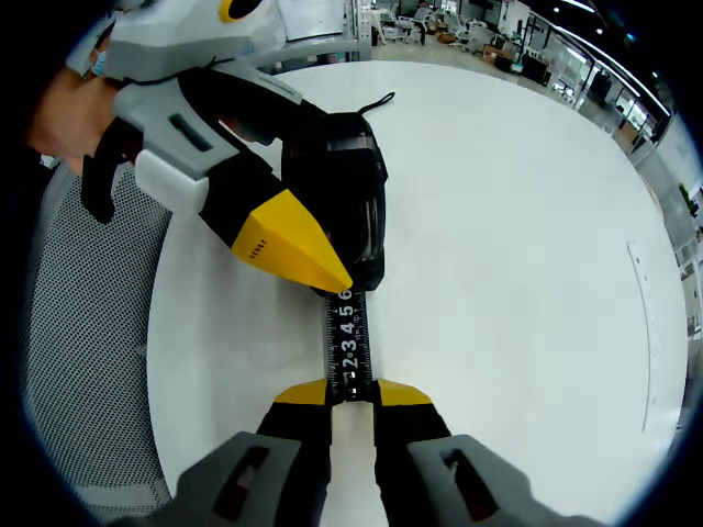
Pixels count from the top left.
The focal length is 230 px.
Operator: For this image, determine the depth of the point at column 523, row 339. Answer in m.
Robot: 0.129 m
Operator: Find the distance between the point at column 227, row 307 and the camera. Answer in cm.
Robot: 14.8 cm
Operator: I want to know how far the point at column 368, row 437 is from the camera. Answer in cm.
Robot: 11.4 cm
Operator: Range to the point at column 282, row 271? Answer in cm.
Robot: 8.7 cm
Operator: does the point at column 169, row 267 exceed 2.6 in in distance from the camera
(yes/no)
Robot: yes
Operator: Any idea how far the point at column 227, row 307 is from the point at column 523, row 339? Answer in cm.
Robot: 21.4 cm
